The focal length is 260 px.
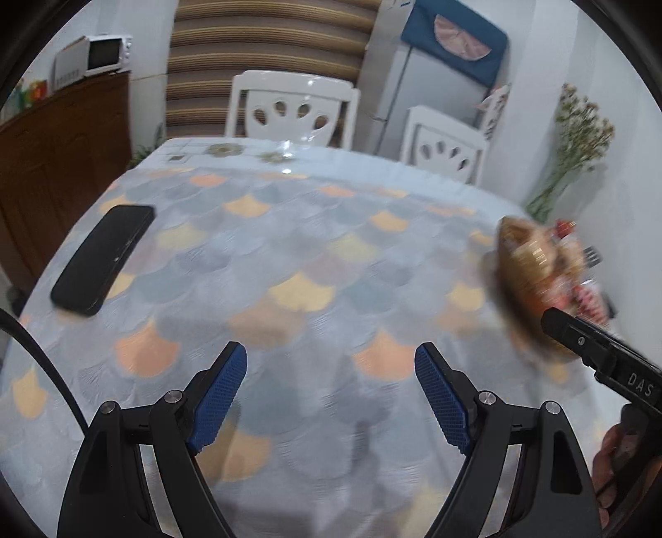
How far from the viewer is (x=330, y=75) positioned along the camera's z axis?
4.082 ft

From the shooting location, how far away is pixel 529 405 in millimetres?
183

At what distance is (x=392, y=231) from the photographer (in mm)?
331

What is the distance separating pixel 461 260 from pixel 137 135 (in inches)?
76.29

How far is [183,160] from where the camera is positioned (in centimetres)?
38.9

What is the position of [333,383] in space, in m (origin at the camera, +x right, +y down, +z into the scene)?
(0.004, 0.078, 0.175)

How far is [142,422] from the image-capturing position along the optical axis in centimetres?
5.5

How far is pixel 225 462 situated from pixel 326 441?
2.67 inches

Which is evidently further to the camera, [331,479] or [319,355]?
[319,355]

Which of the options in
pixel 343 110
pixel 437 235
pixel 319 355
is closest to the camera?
pixel 319 355

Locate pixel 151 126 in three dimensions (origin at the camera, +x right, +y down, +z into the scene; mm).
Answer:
(-1193, -1016, 1175)

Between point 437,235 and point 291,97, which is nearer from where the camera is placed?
point 437,235

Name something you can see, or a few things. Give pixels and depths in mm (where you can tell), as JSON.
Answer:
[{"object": "scallop-patterned tablecloth", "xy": [289, 257], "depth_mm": 253}, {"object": "flat black phone", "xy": [103, 258]}]

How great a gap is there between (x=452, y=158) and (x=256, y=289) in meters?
0.819

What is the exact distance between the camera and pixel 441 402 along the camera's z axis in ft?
0.264

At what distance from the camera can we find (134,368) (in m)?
0.139

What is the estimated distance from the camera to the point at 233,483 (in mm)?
109

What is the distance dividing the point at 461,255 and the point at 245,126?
631 millimetres
